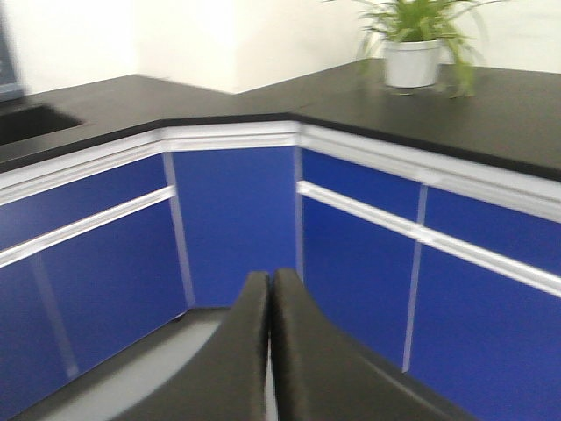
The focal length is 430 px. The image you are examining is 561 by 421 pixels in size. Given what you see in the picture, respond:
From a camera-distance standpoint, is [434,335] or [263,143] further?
[263,143]

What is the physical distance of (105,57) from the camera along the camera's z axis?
1733 millimetres

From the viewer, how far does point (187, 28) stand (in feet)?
4.78

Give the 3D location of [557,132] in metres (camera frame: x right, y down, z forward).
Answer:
(0.589, -0.122, 0.892)

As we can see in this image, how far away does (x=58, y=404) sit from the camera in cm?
127.2

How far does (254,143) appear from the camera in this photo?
1214mm

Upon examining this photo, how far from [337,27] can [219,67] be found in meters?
0.51

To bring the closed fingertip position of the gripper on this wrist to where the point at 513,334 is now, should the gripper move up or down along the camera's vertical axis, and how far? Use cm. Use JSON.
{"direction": "down", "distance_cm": 26.9}

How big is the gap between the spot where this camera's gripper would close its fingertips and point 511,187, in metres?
0.81

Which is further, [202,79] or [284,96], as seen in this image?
[202,79]

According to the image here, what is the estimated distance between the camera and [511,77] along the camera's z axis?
1.31 meters

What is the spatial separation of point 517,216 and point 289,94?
0.75 m

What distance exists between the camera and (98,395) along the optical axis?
129.2 cm

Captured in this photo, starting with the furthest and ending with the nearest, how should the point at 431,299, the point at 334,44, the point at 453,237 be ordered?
1. the point at 334,44
2. the point at 431,299
3. the point at 453,237

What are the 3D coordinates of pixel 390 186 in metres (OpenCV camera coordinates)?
(0.284, -0.012, 1.020)

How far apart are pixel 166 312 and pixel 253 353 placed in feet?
4.75

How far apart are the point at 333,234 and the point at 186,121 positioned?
0.52m

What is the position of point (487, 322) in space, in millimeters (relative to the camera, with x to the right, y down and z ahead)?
(472, 284, 942)

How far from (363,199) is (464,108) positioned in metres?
0.34

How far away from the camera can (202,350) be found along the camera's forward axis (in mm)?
79

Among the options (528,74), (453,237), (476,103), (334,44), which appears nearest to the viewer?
(453,237)

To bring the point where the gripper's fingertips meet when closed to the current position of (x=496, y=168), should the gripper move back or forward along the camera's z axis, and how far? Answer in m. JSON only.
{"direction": "forward", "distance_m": 0.685}

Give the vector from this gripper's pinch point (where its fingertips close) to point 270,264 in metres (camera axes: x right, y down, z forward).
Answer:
(0.000, 0.208, 1.279)

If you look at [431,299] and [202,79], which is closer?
[431,299]

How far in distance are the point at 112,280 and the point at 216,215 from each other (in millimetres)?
353

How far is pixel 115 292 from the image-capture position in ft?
4.19

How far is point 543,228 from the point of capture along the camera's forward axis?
0.79m
